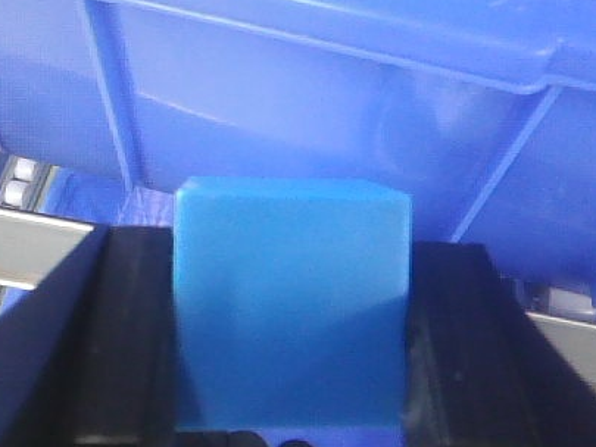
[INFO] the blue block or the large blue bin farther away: the large blue bin
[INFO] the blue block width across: 3.2 centimeters
